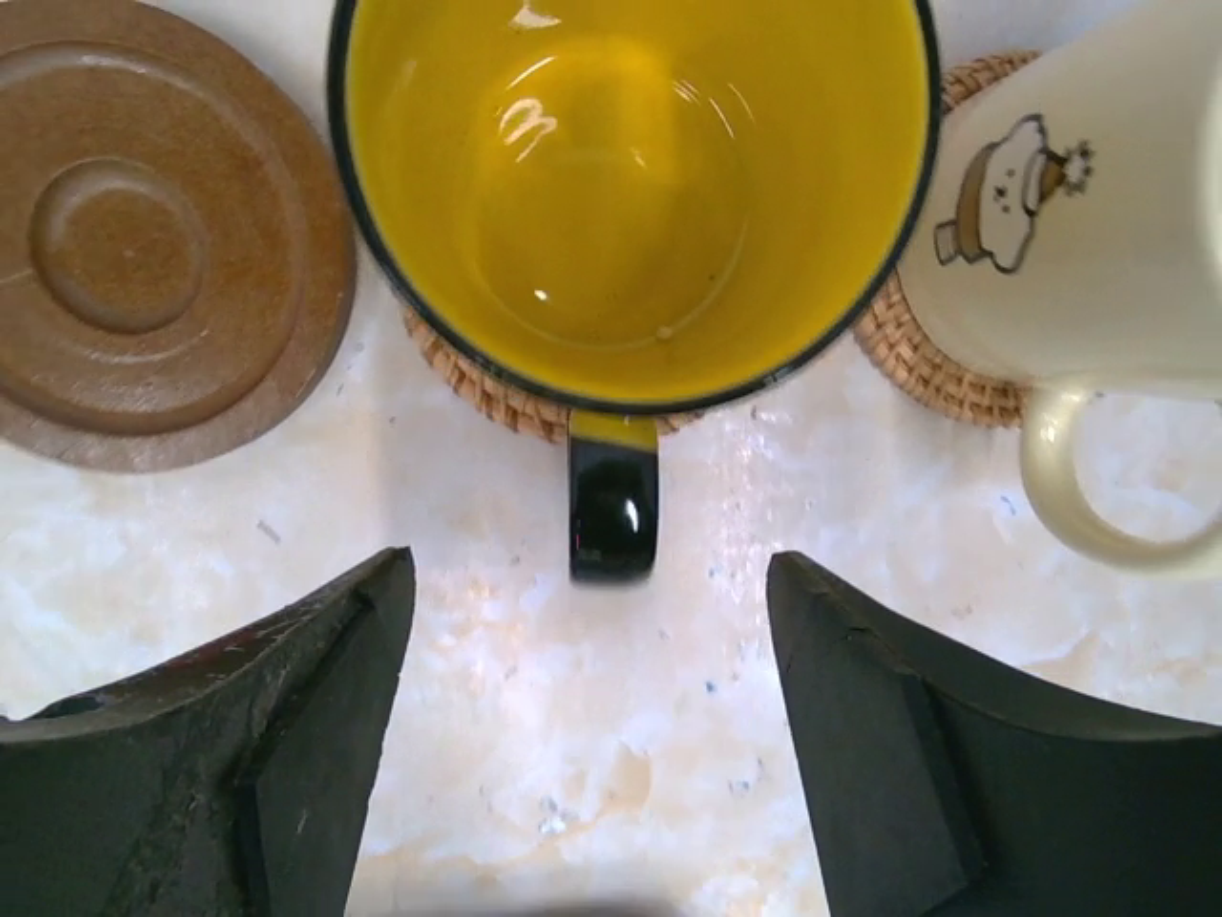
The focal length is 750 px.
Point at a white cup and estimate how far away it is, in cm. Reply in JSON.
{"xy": [1062, 262], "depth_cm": 13.7}
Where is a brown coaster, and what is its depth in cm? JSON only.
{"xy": [180, 266], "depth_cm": 18.2}
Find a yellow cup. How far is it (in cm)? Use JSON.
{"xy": [638, 201], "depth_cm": 18.4}
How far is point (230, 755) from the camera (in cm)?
7.6
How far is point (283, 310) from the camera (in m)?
0.18
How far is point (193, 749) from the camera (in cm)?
6.9
